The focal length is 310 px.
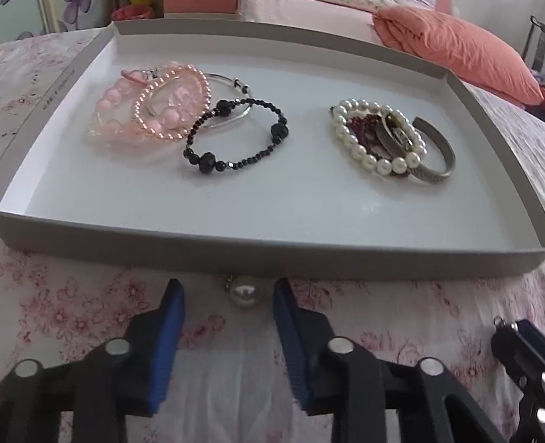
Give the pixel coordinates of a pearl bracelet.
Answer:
(372, 135)

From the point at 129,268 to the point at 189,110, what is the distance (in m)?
0.098

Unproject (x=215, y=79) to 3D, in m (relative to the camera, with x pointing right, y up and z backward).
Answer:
(-0.040, 0.104, -0.209)

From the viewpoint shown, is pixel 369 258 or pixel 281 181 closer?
pixel 369 258

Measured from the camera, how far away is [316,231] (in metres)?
0.151

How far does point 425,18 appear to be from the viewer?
2.852ft

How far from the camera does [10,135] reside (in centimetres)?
15.5

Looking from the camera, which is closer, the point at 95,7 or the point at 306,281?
the point at 306,281

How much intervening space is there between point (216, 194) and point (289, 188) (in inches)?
1.51

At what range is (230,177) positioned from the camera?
16.0cm

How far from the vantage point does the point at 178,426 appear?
3.65 inches

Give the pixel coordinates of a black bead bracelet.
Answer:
(236, 135)

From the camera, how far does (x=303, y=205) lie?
0.158 m

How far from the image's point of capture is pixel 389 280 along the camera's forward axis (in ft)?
0.461

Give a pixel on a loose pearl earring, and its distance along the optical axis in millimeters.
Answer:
[245, 292], 120 millimeters

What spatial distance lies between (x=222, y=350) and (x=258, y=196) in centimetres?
7.8

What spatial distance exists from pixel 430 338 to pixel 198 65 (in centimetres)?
24.1

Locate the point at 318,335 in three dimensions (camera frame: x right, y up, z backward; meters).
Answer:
(0.014, -0.033, -0.087)

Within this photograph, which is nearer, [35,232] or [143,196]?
[35,232]

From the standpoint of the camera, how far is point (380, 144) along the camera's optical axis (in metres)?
0.192

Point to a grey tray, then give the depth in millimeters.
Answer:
(266,256), 112 millimeters
